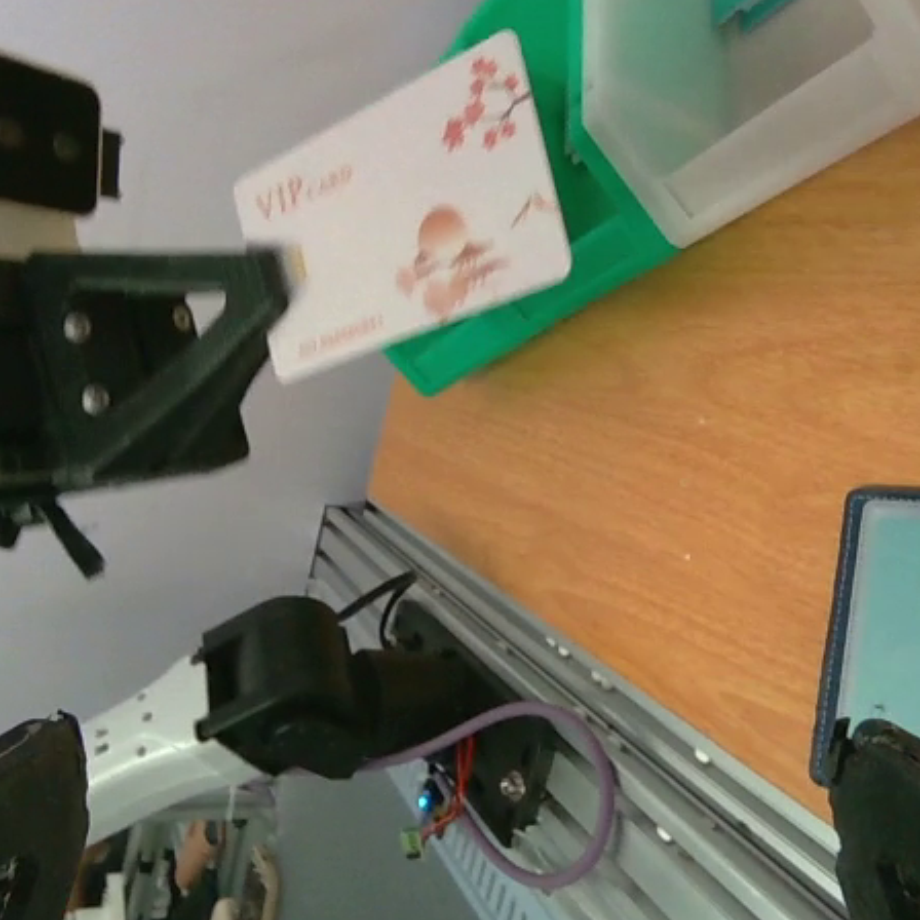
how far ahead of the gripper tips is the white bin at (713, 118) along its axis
0.32 m.
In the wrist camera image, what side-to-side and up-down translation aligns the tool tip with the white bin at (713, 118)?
0.11 m right; 0.06 m up.
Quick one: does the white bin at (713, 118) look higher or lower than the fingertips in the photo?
Higher.
